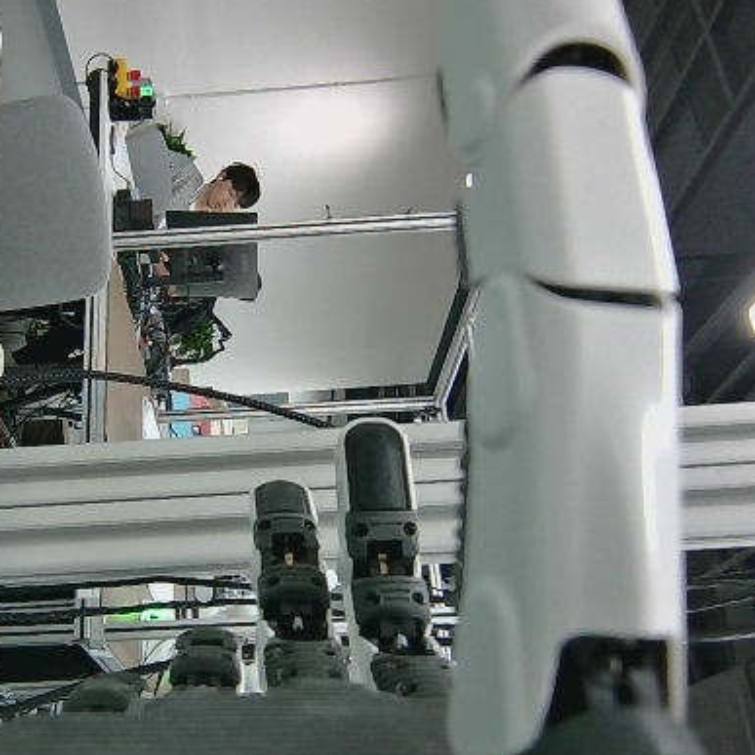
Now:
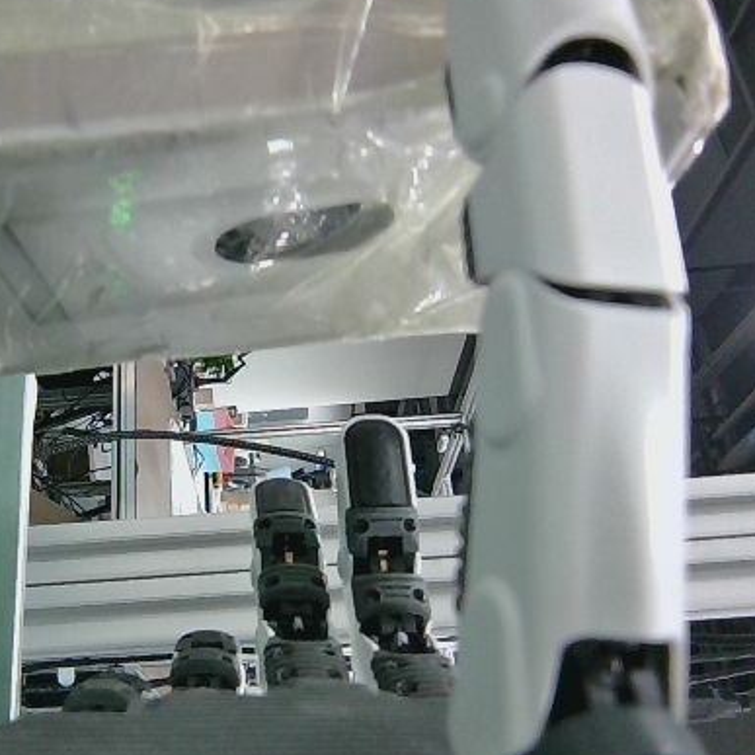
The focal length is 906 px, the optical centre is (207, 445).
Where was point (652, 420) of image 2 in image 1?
on the gripper
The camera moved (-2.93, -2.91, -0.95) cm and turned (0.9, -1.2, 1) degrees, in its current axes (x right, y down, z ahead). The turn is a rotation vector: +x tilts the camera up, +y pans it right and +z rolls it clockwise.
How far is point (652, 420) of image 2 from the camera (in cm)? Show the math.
Match in image 1: it moves with the camera, so can't triangulate
Depth by eye: about 7.0 cm
